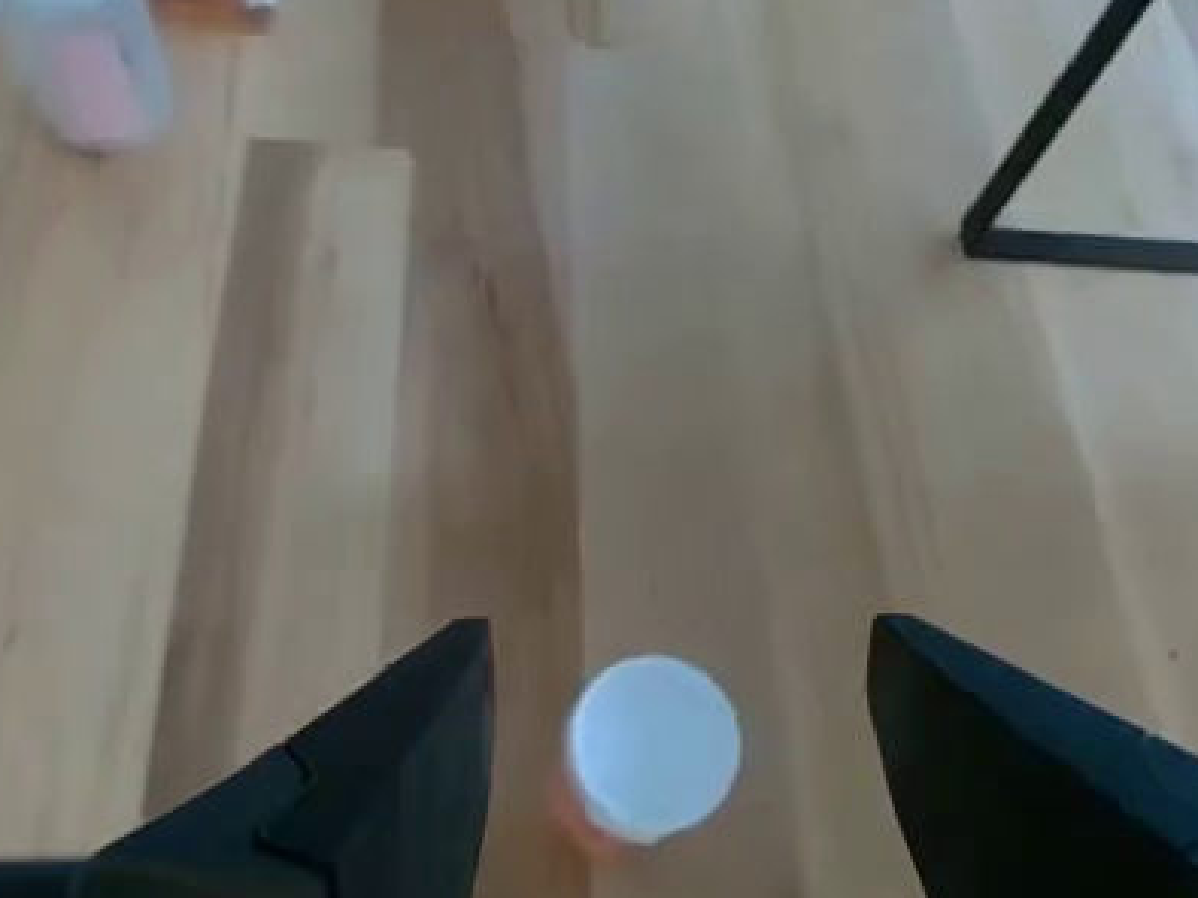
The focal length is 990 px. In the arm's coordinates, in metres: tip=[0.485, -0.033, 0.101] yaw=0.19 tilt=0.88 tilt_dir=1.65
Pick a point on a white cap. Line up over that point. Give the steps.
White cap: at (656, 729)
Spot straight below the gripper: (635, 754)
Error right in the image: about 0.003 m
Error up in the image: about 0.004 m
Image right, in the arm's axes = (cos(yaw), sin(yaw)) = (cos(0.19), sin(0.19)) = (0.982, 0.189)
Image up, in the arm's axes = (-sin(yaw), cos(yaw)) = (-0.189, 0.982)
Move = error right * image right + error up * image up = 0.003 * (0.982, 0.189) + 0.004 * (-0.189, 0.982) = (0.002, 0.004) m
Target = tip + move = (0.485, -0.033) + (0.002, 0.004) = (0.487, -0.029) m
Length of the move = sqrt(0.002^2 + 0.004^2) = 0.004 m
Lined up to begin with (within 0.02 m)? 0.004 < 0.02, so yes
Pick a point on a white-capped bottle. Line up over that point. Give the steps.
White-capped bottle: at (116, 107)
Spot straight below the gripper: (635, 754)
Error right in the image: about -0.126 m
Error up in the image: about 0.167 m
Image right, in the arm's axes = (cos(yaw), sin(yaw)) = (cos(0.19), sin(0.19)) = (0.982, 0.189)
Image up, in the arm's axes = (-sin(yaw), cos(yaw)) = (-0.189, 0.982)
Move = error right * image right + error up * image up = -0.126 * (0.982, 0.189) + 0.167 * (-0.189, 0.982) = (-0.155, 0.140) m
Target = tip + move = (0.485, -0.033) + (-0.155, 0.140) = (0.330, 0.107) m
Length of the move = sqrt((-0.155)^2 + 0.140^2) = 0.209 m
Lined up to begin with (within 0.02 m)? 0.209 >= 0.02, so no
